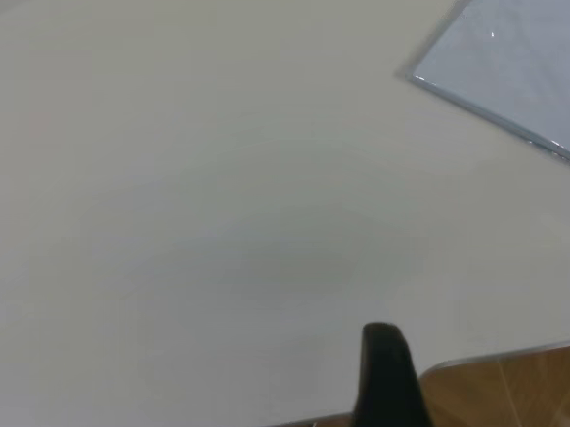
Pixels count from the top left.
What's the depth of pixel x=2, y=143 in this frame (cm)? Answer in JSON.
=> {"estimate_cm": 56.9}
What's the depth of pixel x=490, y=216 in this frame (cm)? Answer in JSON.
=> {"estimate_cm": 50.6}
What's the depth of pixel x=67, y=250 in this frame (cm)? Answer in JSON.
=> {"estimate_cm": 51.4}
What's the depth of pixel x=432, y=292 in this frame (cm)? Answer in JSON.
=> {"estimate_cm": 47.8}
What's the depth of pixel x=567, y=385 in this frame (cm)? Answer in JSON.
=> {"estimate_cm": 119.3}
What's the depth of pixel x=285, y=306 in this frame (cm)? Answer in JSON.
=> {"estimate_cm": 48.0}
